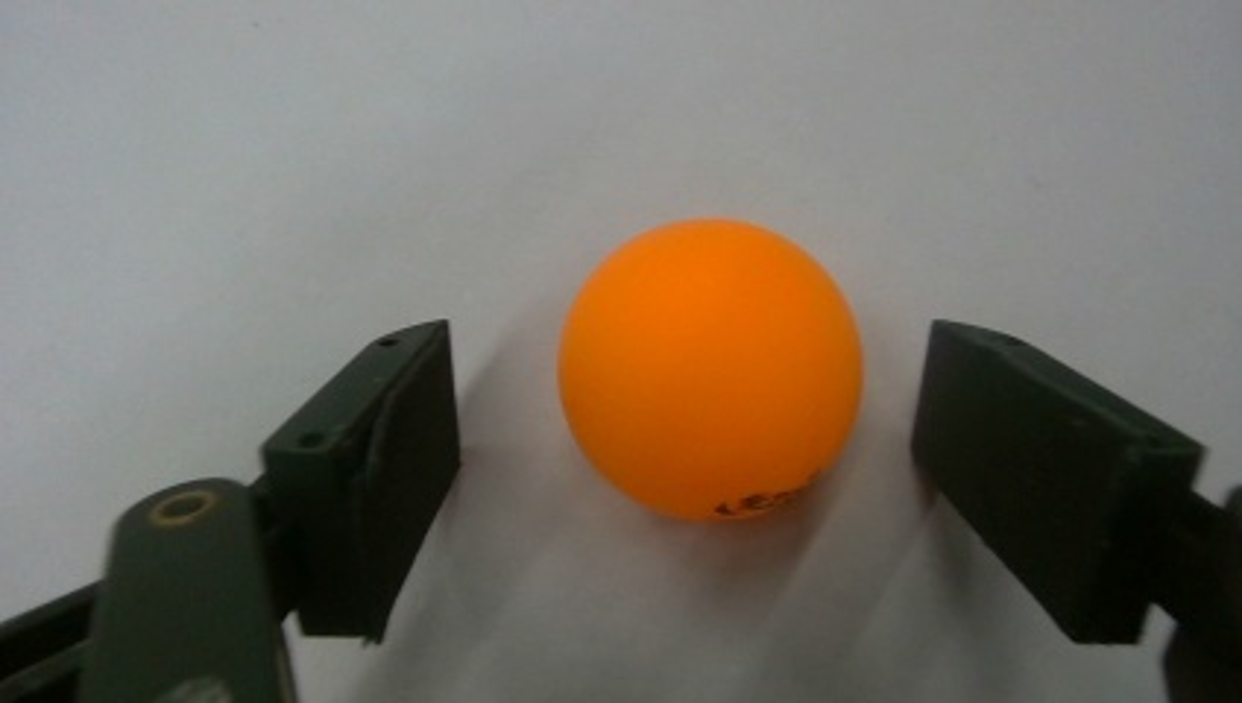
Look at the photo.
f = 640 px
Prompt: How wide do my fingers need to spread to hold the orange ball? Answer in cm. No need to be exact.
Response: about 4 cm

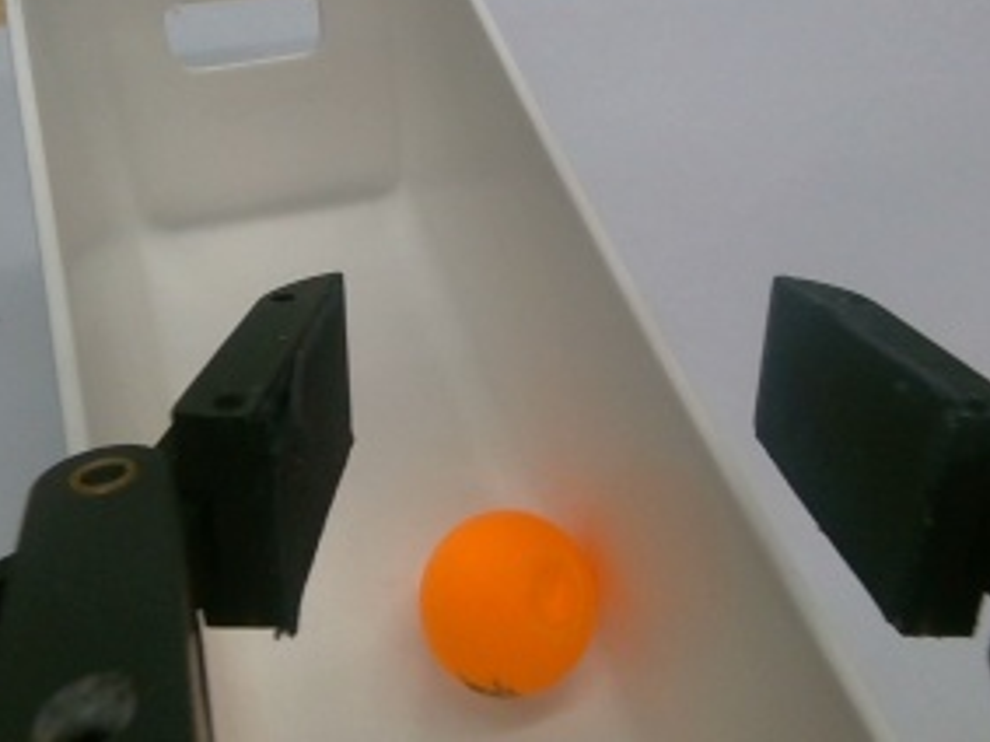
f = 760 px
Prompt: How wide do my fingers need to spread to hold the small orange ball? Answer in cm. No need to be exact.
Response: about 4 cm

